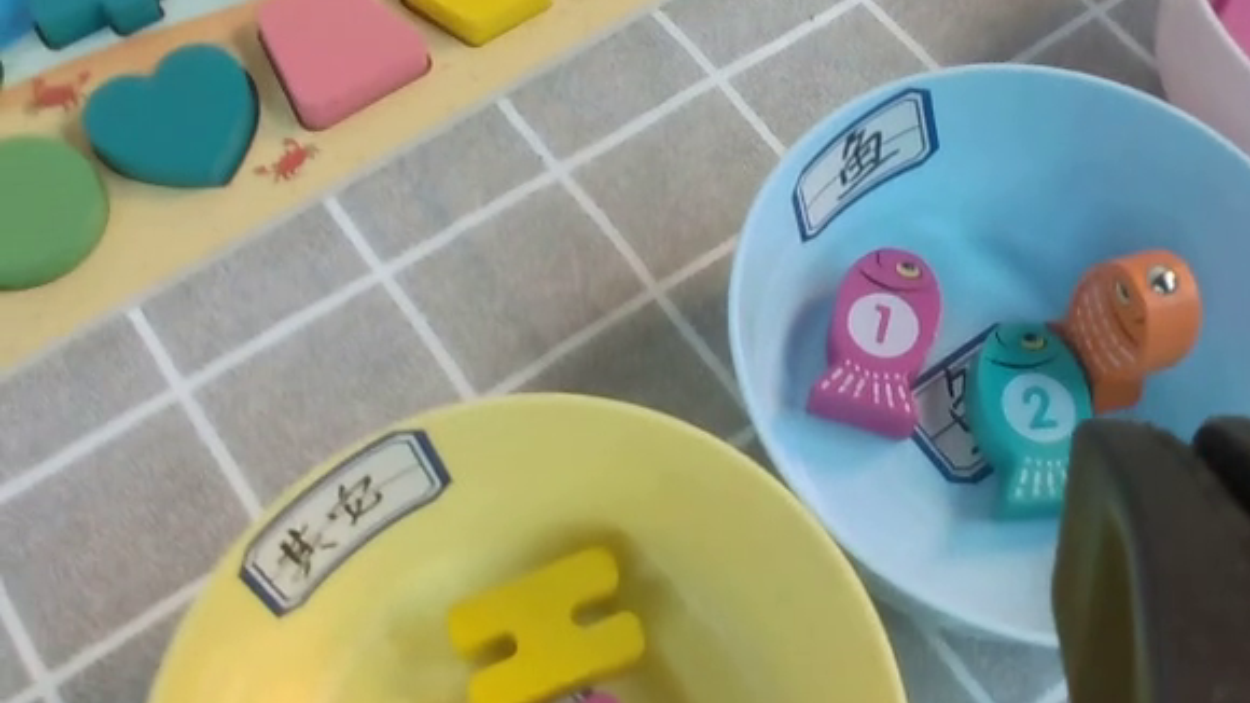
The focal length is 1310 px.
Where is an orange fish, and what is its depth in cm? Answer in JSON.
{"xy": [1130, 315], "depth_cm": 25.9}
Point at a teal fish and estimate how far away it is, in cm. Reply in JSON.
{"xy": [1024, 410], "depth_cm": 27.2}
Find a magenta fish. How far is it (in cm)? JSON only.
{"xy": [871, 341], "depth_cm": 27.6}
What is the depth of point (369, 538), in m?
0.24
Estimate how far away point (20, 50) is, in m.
0.32
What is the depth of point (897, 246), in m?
0.30
